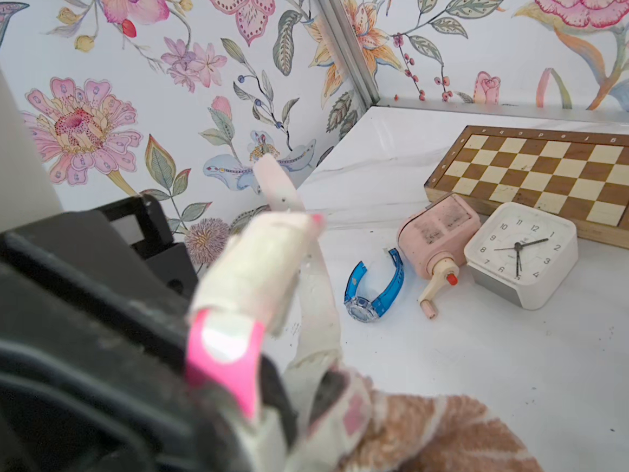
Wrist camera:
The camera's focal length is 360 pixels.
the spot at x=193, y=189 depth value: 68.0 cm
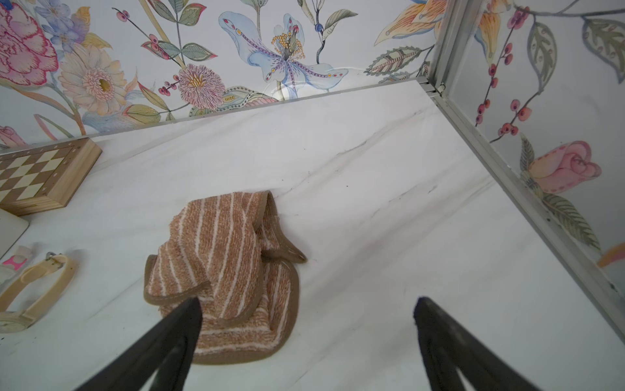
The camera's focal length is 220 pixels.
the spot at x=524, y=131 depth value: 29.2 cm
